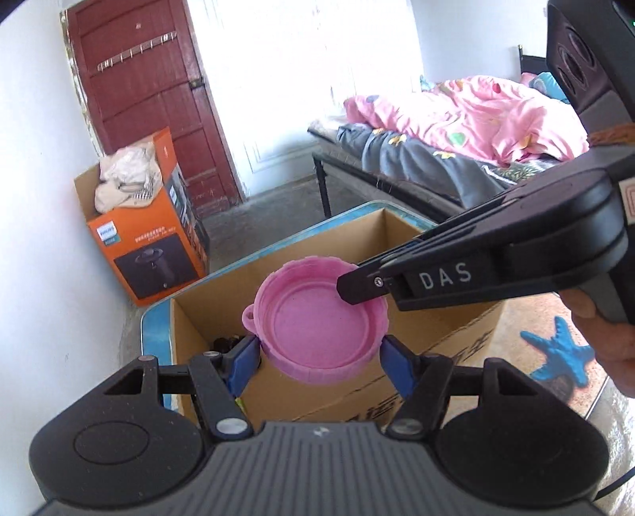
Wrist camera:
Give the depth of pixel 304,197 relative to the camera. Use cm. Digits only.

193.3

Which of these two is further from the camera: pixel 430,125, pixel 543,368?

pixel 430,125

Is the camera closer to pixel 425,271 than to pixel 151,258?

yes

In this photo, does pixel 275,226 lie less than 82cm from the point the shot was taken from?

no

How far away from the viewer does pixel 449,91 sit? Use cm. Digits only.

109.5

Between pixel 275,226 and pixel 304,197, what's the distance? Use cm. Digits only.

36.5

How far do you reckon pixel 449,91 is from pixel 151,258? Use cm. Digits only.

159.5

